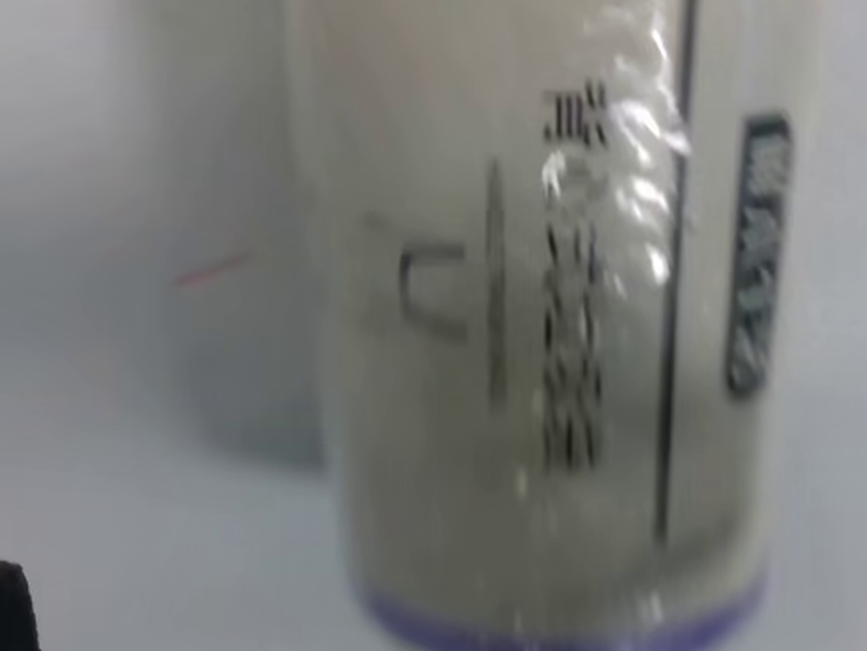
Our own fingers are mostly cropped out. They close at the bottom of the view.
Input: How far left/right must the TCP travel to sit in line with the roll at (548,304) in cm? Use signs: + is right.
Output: 0.6
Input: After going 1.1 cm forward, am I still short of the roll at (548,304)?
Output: Yep
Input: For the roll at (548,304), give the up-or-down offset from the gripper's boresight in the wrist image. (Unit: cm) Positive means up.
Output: 2.7
